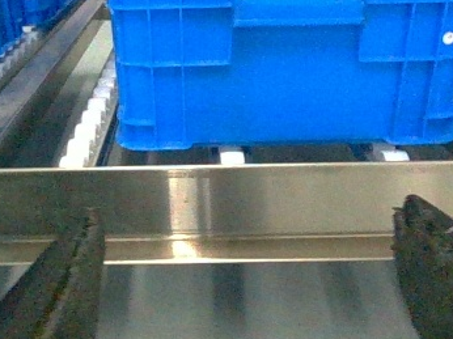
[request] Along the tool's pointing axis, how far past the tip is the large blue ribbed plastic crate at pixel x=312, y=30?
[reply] around 33.6 centimeters
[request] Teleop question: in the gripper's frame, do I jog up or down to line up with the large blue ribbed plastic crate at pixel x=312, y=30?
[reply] down
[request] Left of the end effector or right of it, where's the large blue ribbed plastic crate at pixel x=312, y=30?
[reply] right
